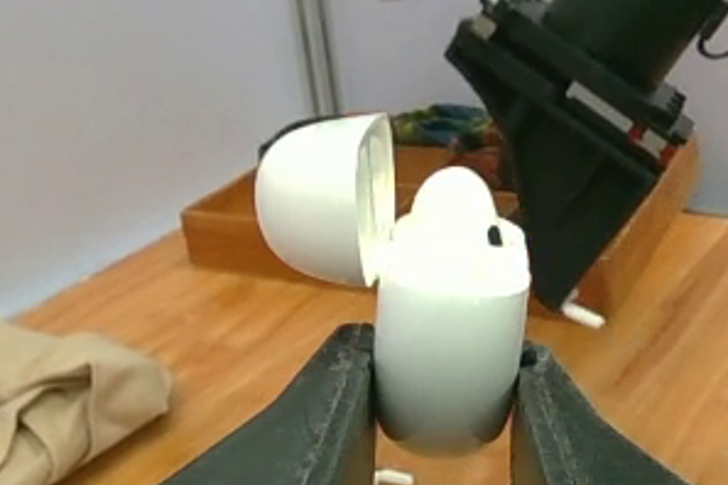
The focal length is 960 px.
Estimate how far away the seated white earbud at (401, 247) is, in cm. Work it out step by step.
Actual size ≈ 4.7 cm
Edge pixels: (324, 124), (507, 417)
Size in pixels = sqrt((507 - 324)^2 + (417 - 124)^2) = 345 px
Distance from the camera = focal length * actual size / size in pixels = 960 * 4.7 / 345 = 13.1 cm
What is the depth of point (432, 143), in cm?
83.5
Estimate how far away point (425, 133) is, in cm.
84.3
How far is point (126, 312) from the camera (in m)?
0.709
